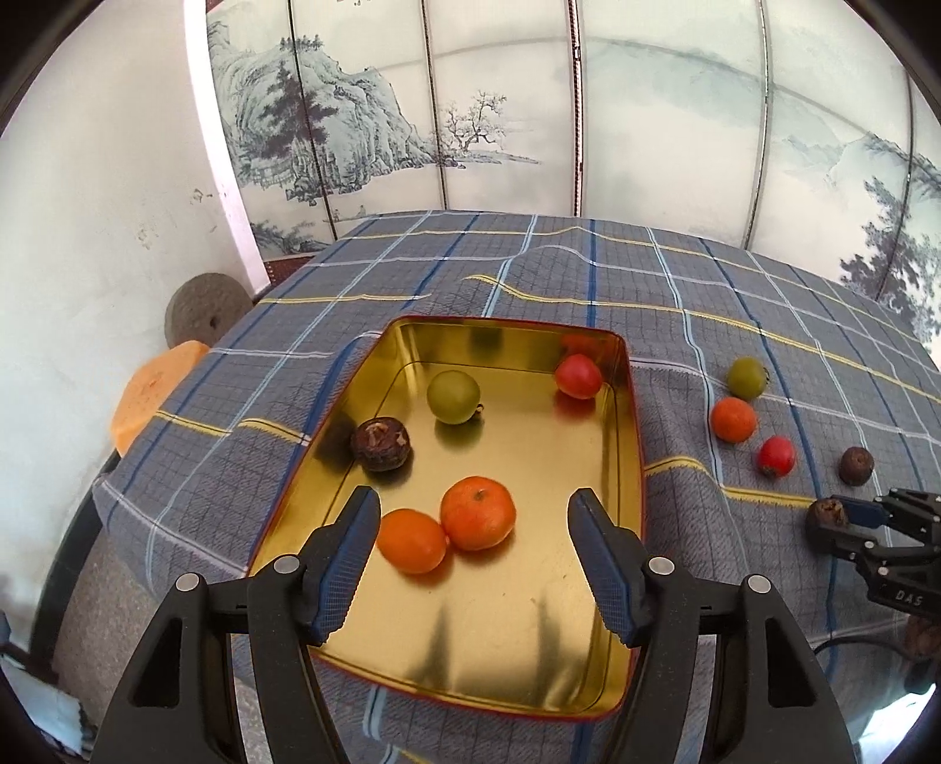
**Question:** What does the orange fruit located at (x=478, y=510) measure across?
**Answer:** 0.039m

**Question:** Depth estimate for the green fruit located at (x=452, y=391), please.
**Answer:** 0.238m

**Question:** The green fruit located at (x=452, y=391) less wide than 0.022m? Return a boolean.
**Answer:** false

